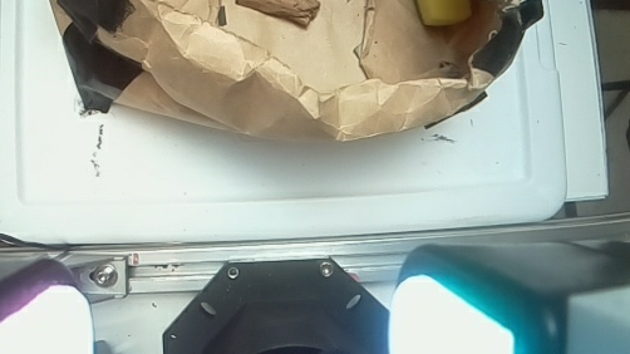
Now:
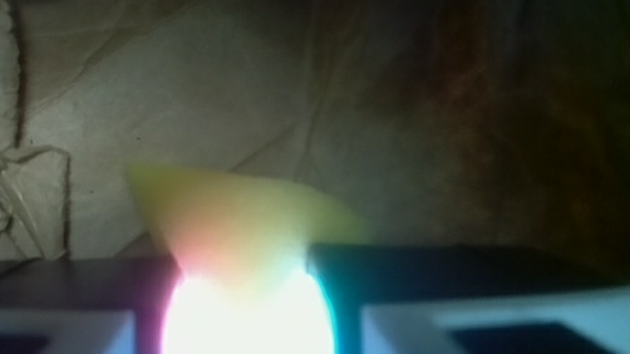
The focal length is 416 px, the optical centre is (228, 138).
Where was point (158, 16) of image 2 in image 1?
out of view
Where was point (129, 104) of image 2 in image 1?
out of view
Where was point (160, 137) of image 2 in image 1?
out of view
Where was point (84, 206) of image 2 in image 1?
out of view
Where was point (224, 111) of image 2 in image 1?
out of view
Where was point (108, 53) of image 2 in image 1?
out of view
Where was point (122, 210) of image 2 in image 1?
out of view
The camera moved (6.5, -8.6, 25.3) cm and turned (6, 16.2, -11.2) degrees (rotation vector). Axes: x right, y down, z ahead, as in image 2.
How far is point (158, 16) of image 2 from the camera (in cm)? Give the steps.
Same point in image 1: out of view, so can't triangulate
Estimated depth ≈ 7.1 cm
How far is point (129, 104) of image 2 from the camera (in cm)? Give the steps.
Same point in image 1: out of view, so can't triangulate
Estimated depth ≈ 6.9 cm
